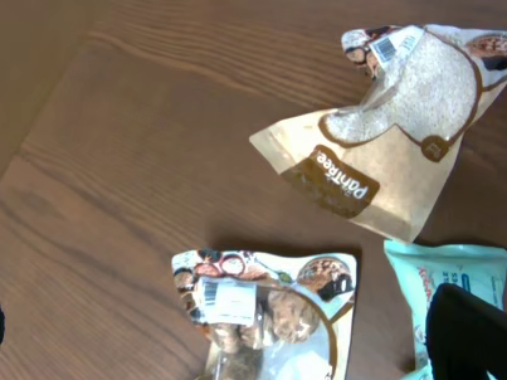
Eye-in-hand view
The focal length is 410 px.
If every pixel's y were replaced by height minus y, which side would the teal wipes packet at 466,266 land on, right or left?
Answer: right
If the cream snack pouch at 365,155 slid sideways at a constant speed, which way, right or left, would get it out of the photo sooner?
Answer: right
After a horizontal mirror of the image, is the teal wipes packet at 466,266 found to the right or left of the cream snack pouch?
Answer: left
